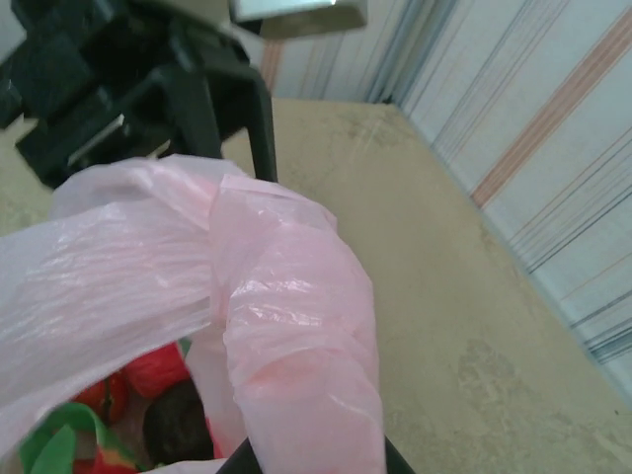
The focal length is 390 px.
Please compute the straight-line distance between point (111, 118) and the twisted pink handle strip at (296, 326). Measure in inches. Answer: 3.7 inches
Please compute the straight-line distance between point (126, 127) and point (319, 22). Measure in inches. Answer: 2.8 inches
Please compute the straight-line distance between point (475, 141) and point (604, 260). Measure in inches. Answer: 10.1 inches
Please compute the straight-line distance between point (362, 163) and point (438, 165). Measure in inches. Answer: 5.8 inches
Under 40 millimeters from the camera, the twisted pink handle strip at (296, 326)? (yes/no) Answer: no
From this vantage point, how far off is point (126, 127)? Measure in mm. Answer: 124 millimeters
